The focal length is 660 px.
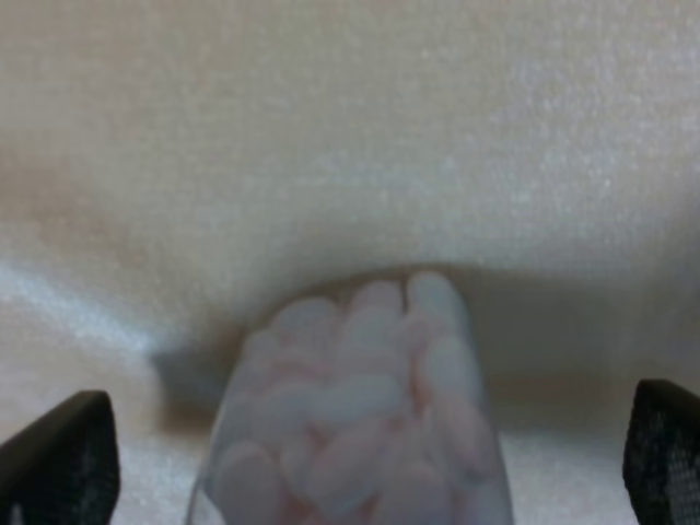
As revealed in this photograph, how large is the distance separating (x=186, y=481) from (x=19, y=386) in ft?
0.131

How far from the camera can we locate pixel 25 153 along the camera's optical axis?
0.115 m

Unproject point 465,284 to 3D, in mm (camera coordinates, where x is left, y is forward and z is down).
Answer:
(-21, 122, 4)

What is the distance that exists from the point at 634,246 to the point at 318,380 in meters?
0.061

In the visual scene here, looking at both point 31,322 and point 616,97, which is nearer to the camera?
point 616,97

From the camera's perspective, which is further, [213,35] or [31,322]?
[31,322]

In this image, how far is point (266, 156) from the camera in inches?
4.44

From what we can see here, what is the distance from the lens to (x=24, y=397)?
138 millimetres

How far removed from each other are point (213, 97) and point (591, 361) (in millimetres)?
84

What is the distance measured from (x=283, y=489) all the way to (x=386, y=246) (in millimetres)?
48

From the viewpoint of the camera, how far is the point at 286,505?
0.286 ft

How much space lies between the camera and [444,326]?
10.6 centimetres

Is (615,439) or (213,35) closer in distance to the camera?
(213,35)

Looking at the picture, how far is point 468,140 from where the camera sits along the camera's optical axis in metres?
0.110

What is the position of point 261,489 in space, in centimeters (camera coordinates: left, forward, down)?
(1.2, 8.9, 3.0)

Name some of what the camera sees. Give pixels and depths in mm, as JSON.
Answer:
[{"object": "bottle", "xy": [361, 406], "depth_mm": 94}]

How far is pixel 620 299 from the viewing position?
122mm

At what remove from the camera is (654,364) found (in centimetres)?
12.8
